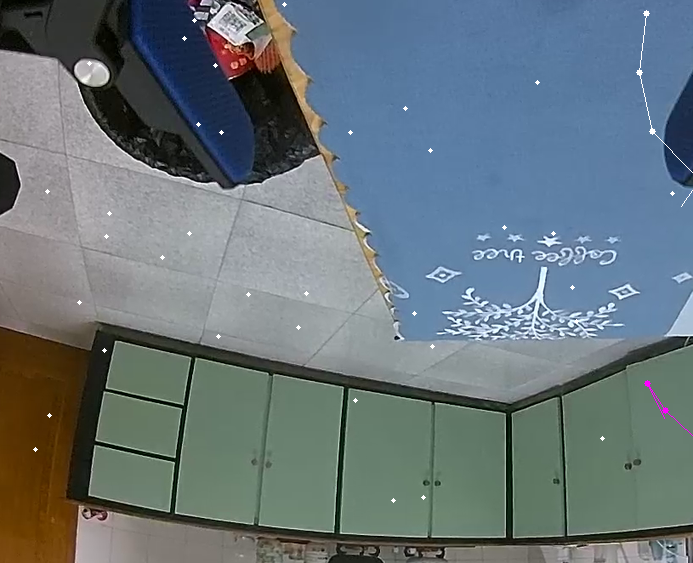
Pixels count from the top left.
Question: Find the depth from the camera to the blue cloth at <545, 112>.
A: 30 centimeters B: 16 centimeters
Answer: A

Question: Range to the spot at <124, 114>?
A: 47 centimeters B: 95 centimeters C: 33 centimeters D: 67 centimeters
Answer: D

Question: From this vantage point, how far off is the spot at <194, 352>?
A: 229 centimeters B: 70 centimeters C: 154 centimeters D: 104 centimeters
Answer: A

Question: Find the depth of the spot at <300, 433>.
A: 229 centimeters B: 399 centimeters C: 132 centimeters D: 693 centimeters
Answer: A

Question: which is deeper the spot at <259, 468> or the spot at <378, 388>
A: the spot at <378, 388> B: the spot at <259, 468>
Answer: A

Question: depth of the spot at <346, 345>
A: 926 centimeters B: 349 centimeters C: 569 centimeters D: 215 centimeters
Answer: D

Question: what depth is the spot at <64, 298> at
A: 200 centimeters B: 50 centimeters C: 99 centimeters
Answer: A

